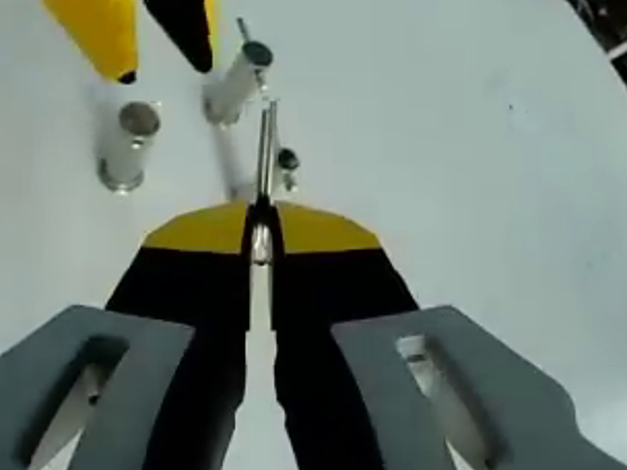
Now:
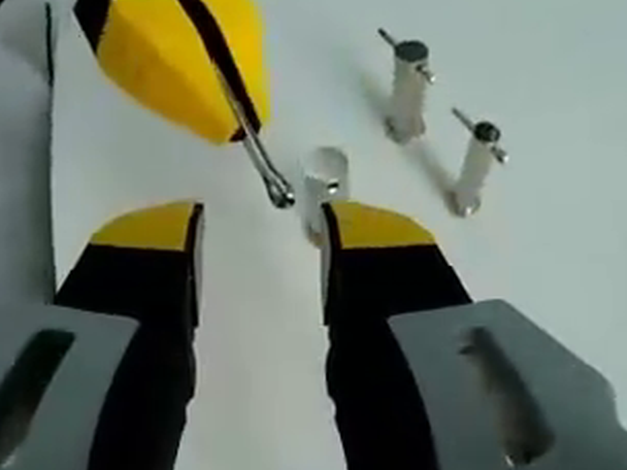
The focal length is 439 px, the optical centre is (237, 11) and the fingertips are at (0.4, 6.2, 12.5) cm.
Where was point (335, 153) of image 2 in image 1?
[152, 113]
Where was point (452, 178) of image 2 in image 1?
[241, 178]
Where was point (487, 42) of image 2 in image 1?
[328, 72]
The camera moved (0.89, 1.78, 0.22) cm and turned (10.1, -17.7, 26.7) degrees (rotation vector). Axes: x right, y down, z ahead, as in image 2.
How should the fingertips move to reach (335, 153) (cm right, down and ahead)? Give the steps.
Match in image 1: (152, 113)
Lens distortion: too large to triangulate
Depth ≈ 17.6 cm
Right of the camera ≈ 4.1 cm
Down from the camera ≈ 6.0 cm
Offset = (right, down, depth) - fingertips = (4.1, 6.0, 17.6) - (0.4, 6.2, 12.5) = (3.7, -0.2, 5.1) cm
Between the fingers? no
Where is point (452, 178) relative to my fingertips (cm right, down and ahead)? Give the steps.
Match in image 1: (241, 178)
Lens distortion: too large to triangulate
Depth ≈ 21.5 cm
Right of the camera ≈ 12.2 cm
Down from the camera ≈ 9.5 cm
Offset = (right, down, depth) - fingertips = (12.2, 9.5, 21.5) - (0.4, 6.2, 12.5) = (11.8, 3.3, 9.0) cm
Between the fingers? no
